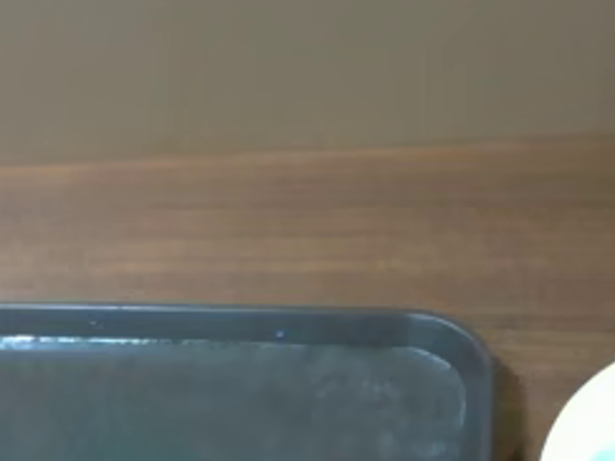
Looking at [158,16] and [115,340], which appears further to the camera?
[158,16]

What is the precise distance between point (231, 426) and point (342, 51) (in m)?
0.316

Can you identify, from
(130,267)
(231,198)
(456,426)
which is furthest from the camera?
(231,198)

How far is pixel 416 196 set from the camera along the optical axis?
21.77 inches

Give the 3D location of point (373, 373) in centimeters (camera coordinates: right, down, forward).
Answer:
(3.1, 6.7, 39.5)

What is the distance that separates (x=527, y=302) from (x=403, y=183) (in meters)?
0.162

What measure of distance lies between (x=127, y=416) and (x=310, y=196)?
230 millimetres

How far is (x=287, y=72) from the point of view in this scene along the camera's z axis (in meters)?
0.613

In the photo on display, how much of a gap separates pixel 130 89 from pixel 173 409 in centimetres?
32.7

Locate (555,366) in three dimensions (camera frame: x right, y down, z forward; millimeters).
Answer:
(115, 62, 387)

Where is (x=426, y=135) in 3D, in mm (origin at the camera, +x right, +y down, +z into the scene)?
(90, -73, 620)

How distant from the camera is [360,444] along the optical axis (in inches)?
14.04

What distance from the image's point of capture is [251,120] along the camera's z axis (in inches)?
25.15

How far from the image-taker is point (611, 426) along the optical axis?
32.1 cm

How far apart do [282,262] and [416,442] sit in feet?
0.586

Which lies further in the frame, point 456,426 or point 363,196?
point 363,196

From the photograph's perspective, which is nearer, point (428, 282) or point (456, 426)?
point (456, 426)

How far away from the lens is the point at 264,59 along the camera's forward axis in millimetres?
611

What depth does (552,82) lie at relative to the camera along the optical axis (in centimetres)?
58.2

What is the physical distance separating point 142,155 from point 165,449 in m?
0.349

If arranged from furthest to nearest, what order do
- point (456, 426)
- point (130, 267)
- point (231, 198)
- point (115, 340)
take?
point (231, 198) > point (130, 267) > point (115, 340) > point (456, 426)

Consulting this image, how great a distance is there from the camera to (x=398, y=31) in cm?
58.1

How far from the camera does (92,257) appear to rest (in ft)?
1.777
